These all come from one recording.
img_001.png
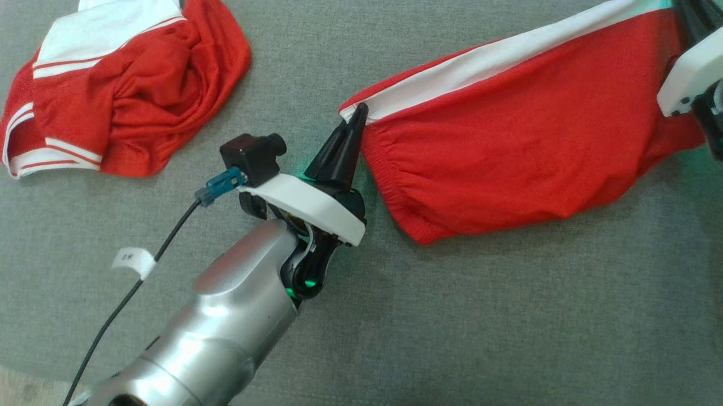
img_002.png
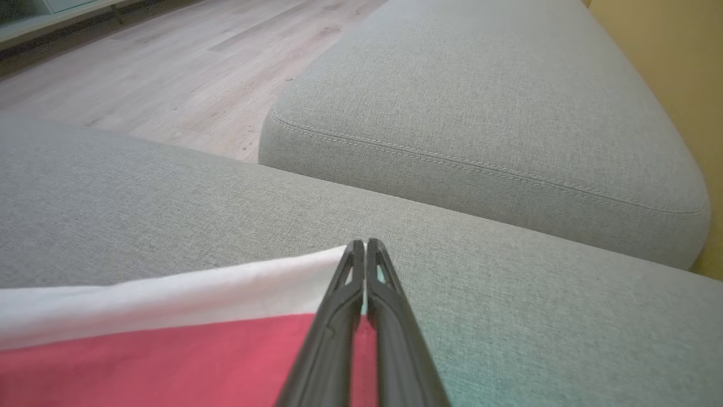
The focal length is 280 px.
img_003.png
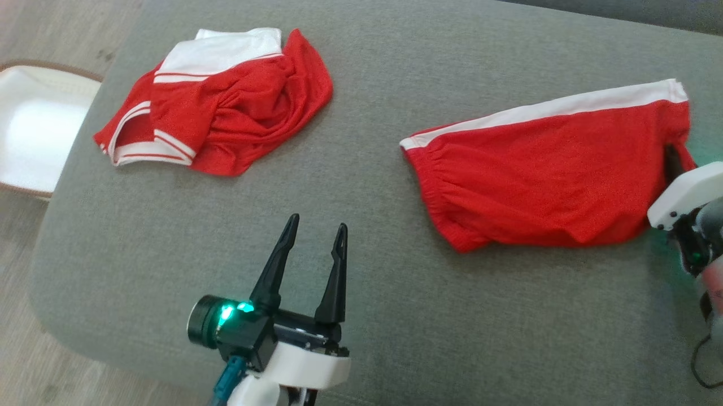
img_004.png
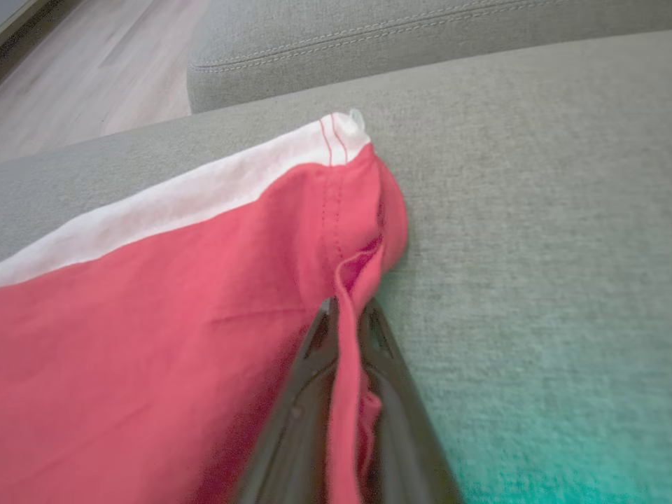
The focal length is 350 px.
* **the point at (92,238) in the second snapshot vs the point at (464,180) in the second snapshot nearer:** point at (92,238) in the second snapshot
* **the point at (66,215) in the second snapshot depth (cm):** 18.0
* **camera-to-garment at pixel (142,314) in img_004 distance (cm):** 10.2
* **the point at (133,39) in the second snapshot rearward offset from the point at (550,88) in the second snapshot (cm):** 117.8
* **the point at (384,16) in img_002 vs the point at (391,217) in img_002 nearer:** point at (391,217) in img_002
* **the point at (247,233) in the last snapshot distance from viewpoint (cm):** 10.2
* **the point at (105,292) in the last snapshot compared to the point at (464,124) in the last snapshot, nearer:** point at (105,292) in the last snapshot
